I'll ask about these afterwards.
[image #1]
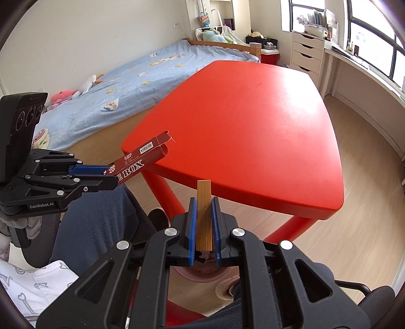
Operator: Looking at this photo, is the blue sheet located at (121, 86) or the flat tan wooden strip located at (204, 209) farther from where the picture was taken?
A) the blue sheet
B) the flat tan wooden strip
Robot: A
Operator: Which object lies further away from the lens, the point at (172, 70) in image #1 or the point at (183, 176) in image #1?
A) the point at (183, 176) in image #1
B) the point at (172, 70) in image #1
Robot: B
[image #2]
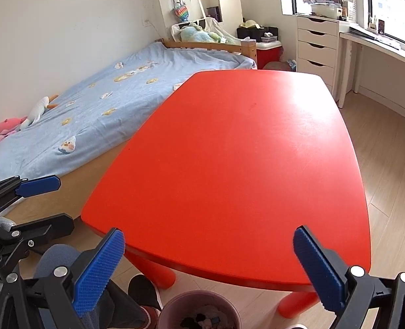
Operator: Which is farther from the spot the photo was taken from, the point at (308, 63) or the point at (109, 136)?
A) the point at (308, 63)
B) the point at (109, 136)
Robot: A
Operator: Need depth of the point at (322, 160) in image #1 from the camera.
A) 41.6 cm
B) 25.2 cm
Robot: B
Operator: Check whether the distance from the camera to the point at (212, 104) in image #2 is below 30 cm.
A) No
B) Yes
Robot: A
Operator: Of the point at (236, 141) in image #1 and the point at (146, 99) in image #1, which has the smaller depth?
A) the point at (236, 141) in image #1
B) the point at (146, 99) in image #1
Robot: A
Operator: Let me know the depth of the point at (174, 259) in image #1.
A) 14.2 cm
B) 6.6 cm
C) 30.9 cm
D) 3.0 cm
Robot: B
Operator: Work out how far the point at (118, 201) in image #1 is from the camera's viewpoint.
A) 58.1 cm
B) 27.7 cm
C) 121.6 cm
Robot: B
